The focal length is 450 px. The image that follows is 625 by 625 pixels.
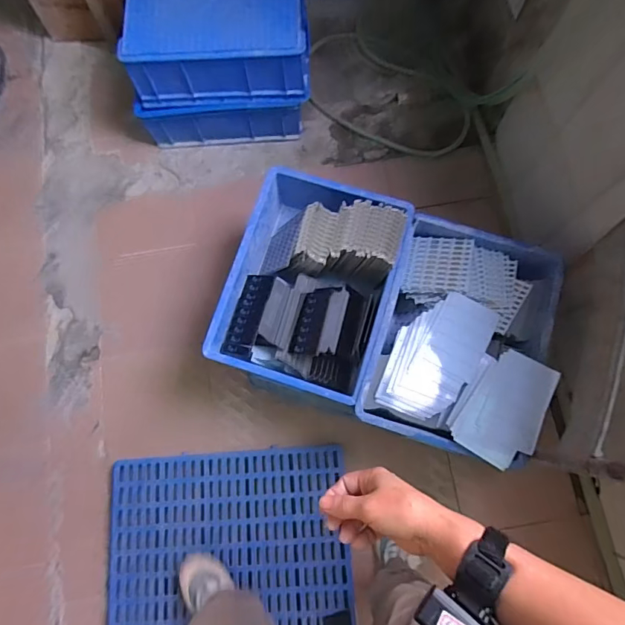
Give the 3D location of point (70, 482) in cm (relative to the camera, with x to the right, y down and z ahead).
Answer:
(-65.2, 45.8, 121.5)

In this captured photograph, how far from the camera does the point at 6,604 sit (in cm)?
124.5

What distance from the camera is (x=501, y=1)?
4.031 feet

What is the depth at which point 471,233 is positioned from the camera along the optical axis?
1014 mm

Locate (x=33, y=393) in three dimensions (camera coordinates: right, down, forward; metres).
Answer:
(-0.858, 0.249, 1.391)

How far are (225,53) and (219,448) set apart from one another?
102.0 cm

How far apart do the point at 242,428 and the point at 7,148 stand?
1231mm

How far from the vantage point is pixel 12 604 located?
1.249 m

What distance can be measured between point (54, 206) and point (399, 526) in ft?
4.804

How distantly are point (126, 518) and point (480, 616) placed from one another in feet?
3.395

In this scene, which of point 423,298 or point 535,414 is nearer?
point 535,414

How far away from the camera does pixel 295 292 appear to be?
1.029 meters

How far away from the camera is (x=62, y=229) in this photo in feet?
4.623

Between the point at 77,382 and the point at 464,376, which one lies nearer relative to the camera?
the point at 464,376

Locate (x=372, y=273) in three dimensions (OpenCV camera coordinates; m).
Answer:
(0.146, -0.095, 1.103)

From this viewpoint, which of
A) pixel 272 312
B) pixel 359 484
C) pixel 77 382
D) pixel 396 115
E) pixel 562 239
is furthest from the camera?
pixel 396 115

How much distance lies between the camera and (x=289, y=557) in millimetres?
1140

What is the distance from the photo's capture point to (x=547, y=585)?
0.352 meters

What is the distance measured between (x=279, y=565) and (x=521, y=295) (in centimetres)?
87.7

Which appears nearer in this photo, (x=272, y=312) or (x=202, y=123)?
(x=272, y=312)

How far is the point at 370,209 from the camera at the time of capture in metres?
0.994

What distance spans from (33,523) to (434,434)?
1194 millimetres

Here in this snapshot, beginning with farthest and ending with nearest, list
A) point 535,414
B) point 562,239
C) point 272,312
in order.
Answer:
1. point 562,239
2. point 272,312
3. point 535,414
